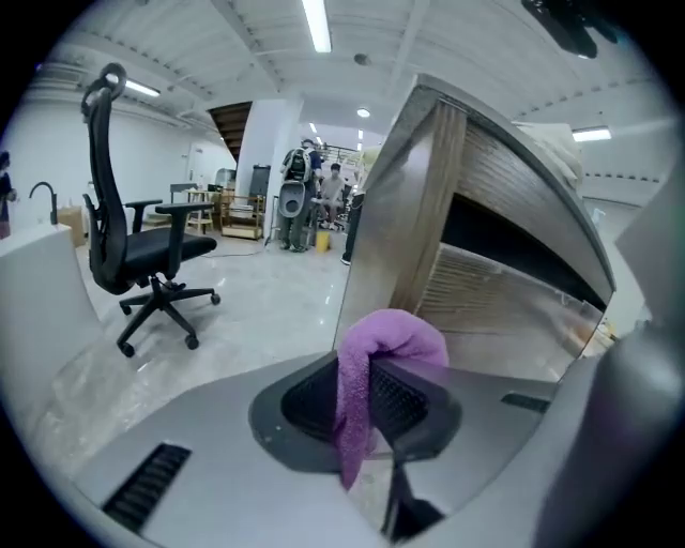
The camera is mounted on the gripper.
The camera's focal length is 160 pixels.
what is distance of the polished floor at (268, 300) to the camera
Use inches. 42.5 in.
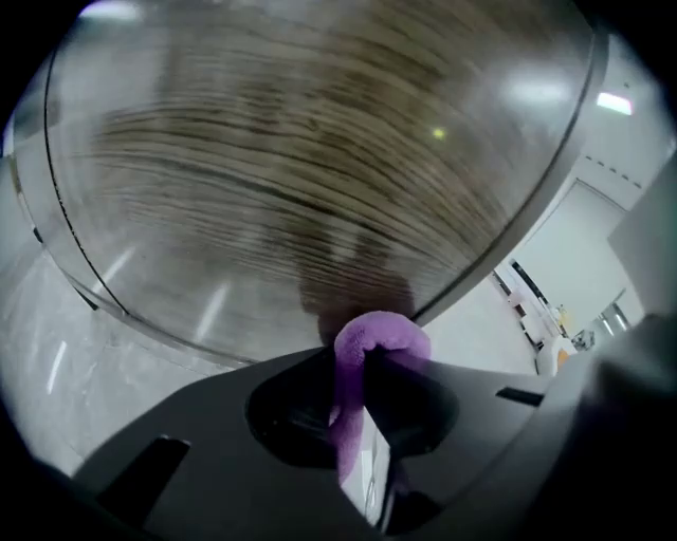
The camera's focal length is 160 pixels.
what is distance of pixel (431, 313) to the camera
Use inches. 4.1 in.
